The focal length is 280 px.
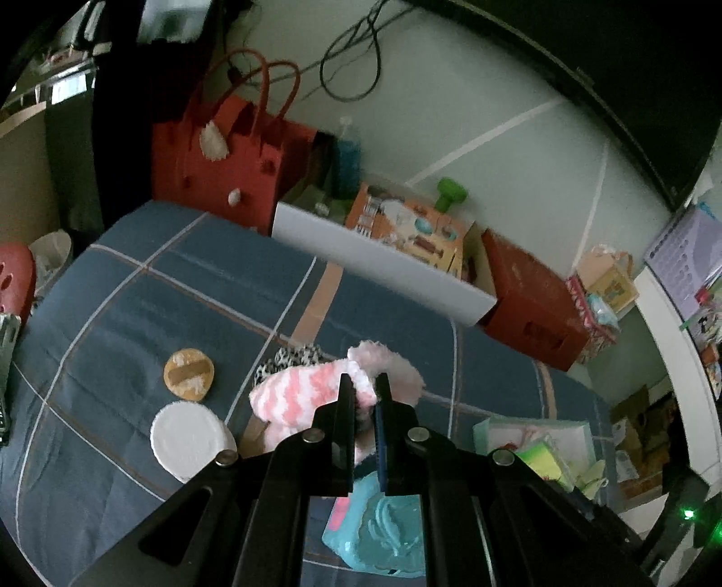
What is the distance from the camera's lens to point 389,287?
0.463 metres

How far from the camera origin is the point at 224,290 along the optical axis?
0.313 meters

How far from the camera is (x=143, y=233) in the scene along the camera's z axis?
31.2 cm

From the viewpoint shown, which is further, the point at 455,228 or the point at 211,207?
the point at 455,228

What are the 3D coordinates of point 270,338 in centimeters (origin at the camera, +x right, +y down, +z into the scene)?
(-10.1, 3.1, 30.0)

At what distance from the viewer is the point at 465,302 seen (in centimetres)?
46.5

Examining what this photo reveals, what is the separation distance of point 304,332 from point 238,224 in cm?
26.5

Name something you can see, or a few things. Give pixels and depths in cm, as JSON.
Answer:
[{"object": "white bin", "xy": [379, 271], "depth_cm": 44.9}, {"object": "blue checked bedspread", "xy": [136, 316], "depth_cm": 24.0}, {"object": "red felt bag", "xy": [217, 158], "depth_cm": 37.3}]

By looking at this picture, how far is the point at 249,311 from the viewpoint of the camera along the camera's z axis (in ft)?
1.016

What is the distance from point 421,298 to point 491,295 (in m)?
0.129

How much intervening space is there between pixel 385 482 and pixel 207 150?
0.505 metres

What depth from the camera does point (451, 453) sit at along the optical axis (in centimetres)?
6.5

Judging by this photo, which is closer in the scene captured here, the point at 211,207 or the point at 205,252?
the point at 205,252

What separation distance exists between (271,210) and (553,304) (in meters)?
0.644

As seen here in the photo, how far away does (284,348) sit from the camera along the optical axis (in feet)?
0.986

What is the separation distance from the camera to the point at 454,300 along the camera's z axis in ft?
1.524

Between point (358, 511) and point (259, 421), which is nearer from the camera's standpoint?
point (358, 511)

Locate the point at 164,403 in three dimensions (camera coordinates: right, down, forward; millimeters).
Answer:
(-189, 90, 209)
